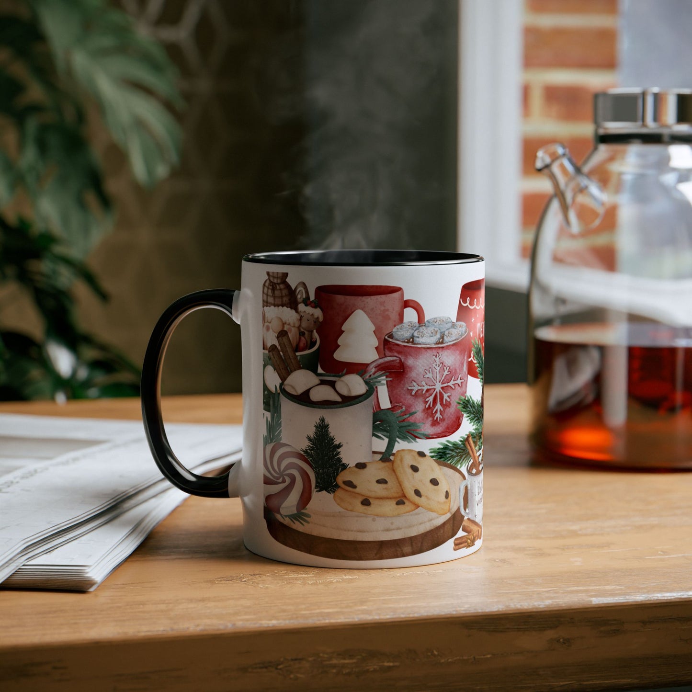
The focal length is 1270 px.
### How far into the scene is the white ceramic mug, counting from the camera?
39.2 centimetres

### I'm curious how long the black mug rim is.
8.2 centimetres

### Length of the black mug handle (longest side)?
6.2 centimetres

